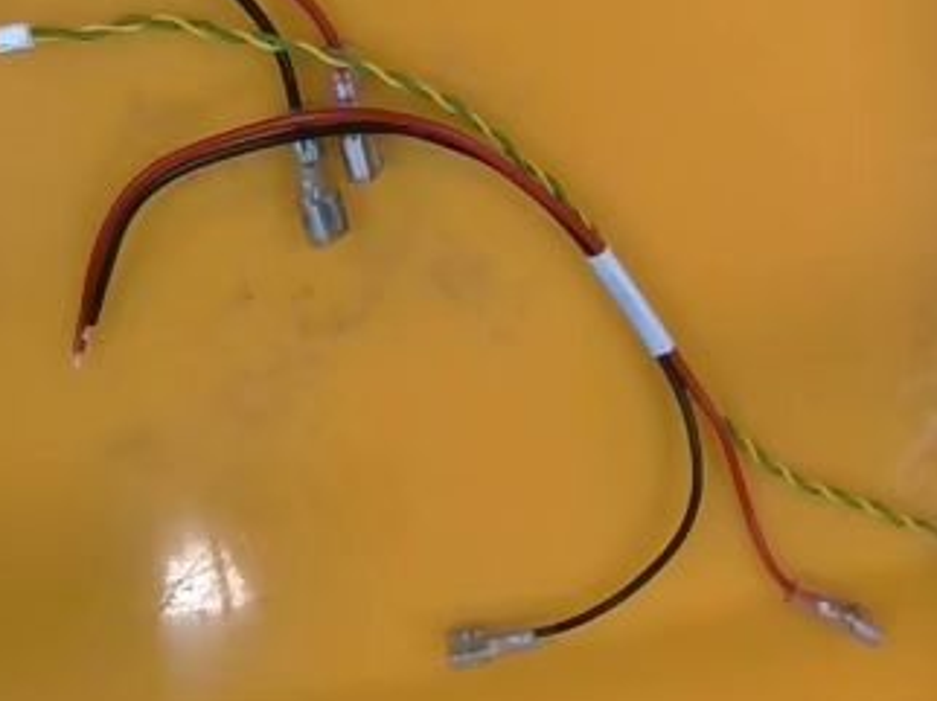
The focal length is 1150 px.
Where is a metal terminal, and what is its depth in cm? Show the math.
Location: (321, 210)
Endpoints: (304, 140), (330, 242)
Size in the image = √((330 − 304)² + (242 − 140)²) = 105 px
True size ≈ 1.7 cm
Depth = focal length × true size ÷ size in the image = 1150 × 1.7 ÷ 105 = 18.6 cm
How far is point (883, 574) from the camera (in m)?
0.233
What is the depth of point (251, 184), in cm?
18.8
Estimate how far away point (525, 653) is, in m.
0.232
